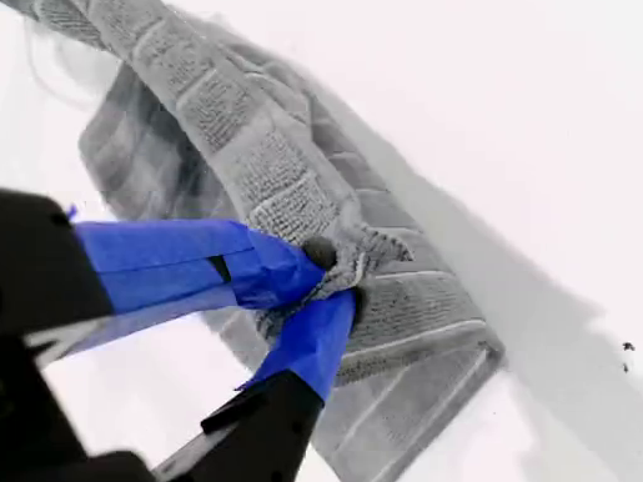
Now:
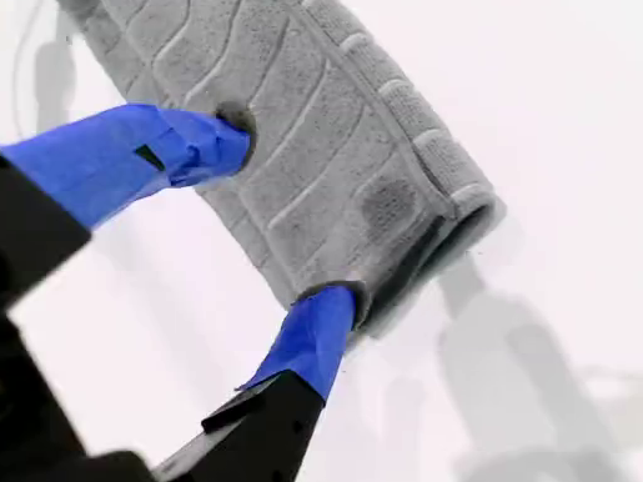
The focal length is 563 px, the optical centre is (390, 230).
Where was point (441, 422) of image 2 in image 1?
out of view
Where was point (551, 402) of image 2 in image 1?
out of view
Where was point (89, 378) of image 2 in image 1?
out of view
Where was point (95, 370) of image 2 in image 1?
out of view
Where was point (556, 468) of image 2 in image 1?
out of view
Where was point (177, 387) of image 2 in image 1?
out of view
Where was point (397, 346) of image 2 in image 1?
out of view
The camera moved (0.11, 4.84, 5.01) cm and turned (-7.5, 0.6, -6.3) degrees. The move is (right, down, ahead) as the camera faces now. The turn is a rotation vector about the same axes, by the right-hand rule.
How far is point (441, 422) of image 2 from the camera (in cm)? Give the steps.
Match in image 1: out of view, so can't triangulate
Estimated depth ≈ 22.0 cm
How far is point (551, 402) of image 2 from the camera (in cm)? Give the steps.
Match in image 1: out of view, so can't triangulate
Estimated depth ≈ 19.9 cm
